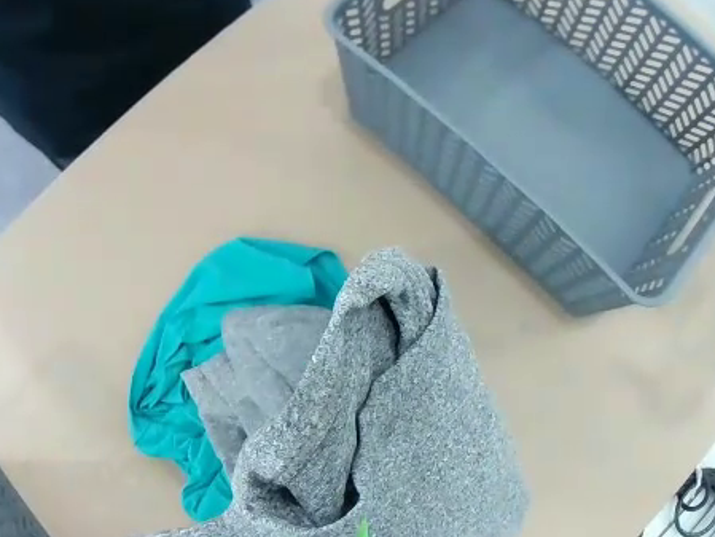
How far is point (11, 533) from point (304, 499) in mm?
398

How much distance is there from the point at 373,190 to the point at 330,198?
0.118ft

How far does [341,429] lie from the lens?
12.8 centimetres

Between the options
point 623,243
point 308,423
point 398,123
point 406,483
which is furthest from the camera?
point 623,243

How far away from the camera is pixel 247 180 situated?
477 mm

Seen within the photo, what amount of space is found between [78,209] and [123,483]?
0.798 feet

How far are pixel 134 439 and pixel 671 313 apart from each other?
45.3 centimetres

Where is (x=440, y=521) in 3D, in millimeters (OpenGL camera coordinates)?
(25, -73, -156)

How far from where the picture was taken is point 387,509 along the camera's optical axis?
0.469 feet

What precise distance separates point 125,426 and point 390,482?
1.176ft

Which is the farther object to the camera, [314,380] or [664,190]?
[664,190]

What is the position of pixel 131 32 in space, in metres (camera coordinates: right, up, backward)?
(-0.210, 0.230, -0.493)

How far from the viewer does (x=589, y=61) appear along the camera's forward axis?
0.485 m

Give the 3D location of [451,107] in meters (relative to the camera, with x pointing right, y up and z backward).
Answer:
(0.082, 0.139, -0.483)

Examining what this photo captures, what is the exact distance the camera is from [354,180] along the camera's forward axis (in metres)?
0.477

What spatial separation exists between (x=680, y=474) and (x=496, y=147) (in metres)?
0.323

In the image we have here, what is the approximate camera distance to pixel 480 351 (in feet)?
1.461

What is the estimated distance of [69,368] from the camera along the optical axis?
0.443 m

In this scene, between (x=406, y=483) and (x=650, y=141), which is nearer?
(x=406, y=483)

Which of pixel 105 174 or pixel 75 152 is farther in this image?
pixel 75 152

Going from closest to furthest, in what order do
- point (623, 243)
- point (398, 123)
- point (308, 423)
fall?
point (308, 423) < point (398, 123) < point (623, 243)

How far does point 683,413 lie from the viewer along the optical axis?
434mm

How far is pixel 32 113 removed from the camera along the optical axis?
0.519 m
